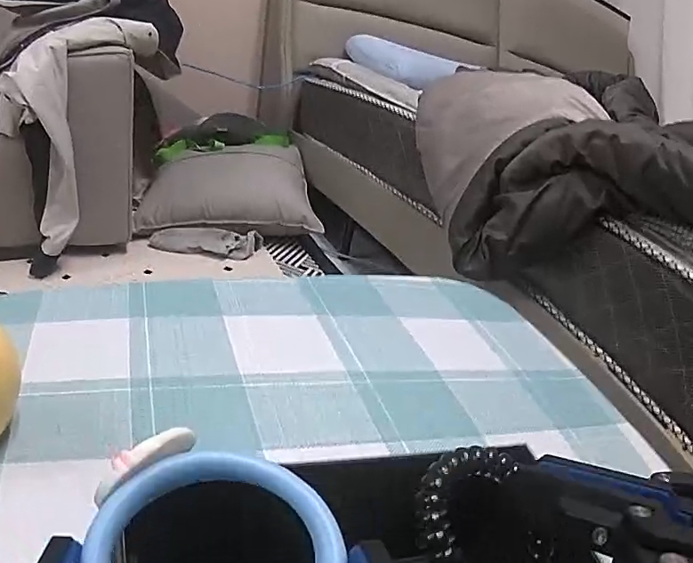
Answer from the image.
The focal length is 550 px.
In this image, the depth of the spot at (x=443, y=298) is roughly 526 millimeters.
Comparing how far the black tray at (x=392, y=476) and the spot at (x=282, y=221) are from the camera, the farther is the spot at (x=282, y=221).
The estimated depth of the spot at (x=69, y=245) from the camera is 1198 millimeters.
